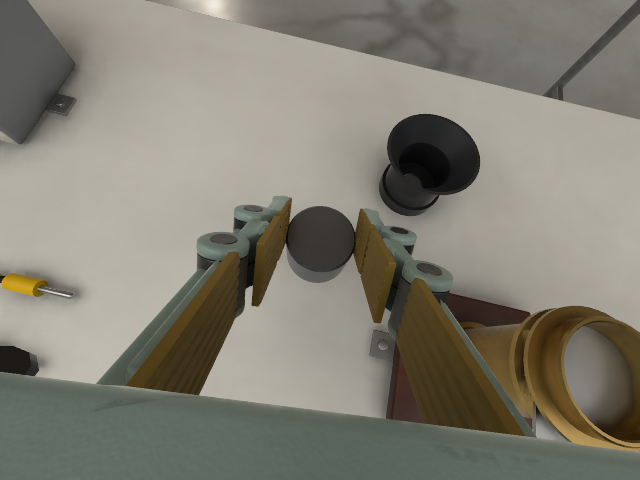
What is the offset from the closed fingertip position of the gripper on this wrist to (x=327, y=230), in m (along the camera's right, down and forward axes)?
(0.004, -0.004, 0.016)

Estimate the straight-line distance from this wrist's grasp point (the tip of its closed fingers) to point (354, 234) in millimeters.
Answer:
29

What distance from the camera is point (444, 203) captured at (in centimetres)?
33.9

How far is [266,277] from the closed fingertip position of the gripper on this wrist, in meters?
0.06

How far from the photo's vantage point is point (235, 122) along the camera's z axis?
35.2cm

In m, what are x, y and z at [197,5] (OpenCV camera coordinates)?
(-0.636, -1.218, 1.586)

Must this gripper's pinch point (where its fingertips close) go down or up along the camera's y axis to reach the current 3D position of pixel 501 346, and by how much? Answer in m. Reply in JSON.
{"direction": "down", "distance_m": 0.069}

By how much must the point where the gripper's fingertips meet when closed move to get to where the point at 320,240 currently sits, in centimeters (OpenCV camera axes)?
(-0.1, 0.3, 1.3)

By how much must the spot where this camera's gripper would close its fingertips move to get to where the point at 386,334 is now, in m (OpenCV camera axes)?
(0.060, 0.091, 0.084)

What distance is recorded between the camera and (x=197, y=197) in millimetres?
318

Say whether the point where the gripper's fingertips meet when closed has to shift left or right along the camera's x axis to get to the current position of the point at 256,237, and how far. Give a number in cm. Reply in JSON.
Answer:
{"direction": "left", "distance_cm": 3.2}

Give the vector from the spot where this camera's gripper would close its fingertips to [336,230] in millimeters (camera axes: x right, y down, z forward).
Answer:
(10, -4, 17)

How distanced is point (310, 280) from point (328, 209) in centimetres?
5.7

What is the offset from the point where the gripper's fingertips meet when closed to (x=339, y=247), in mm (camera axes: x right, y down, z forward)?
(12, 8, 13)

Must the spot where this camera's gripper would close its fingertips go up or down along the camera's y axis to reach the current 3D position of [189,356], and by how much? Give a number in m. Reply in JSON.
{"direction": "down", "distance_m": 0.033}

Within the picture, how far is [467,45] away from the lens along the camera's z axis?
1652mm

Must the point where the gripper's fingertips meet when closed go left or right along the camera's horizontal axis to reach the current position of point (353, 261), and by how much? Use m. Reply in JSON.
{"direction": "right", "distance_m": 0.032}

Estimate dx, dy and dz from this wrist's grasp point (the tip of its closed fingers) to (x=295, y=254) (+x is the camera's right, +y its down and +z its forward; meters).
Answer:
(-0.018, 0.013, 0.008)

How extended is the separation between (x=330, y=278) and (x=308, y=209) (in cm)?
5.6

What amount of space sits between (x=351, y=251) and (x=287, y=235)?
0.05 meters
